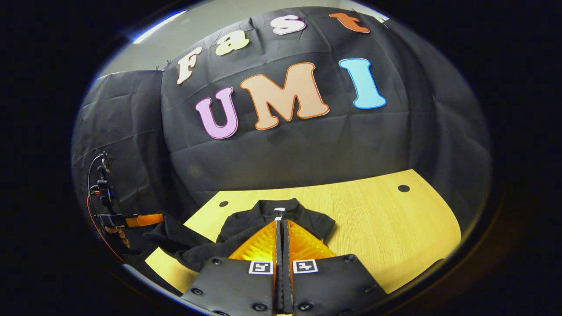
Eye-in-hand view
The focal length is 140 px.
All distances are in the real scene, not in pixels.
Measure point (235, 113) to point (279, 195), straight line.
A straight line from point (235, 113) to point (279, 195) would be 52.0 centimeters long.
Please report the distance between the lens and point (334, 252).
Point (334, 252) is at a depth of 30.0 centimeters.
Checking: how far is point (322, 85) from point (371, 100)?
As the crow flies, point (322, 85) to point (371, 100) is 23.1 centimeters.
